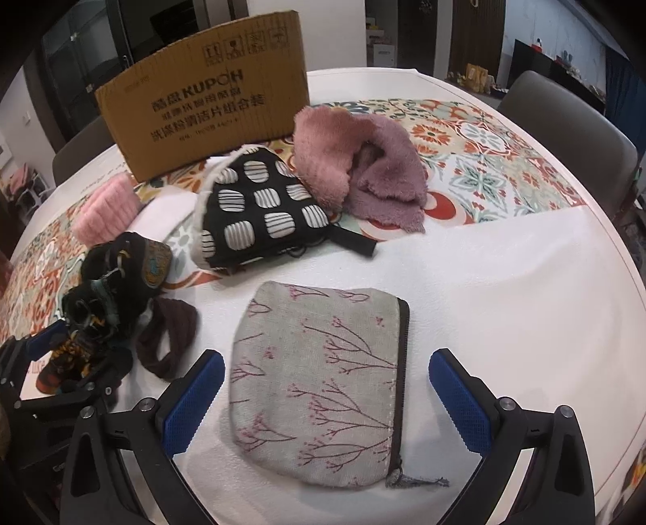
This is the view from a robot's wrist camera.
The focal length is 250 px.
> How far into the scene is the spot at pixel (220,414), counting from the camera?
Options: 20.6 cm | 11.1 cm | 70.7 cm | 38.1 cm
11.1 cm
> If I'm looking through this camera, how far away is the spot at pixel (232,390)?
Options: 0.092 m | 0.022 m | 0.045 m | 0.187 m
0.092 m
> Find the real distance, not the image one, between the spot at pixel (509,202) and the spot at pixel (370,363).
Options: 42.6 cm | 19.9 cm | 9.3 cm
19.9 cm
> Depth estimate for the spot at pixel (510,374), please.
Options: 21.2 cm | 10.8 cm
10.8 cm
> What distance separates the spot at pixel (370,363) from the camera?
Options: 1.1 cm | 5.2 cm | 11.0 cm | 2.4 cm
11.0 cm
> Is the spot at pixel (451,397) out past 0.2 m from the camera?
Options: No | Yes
No
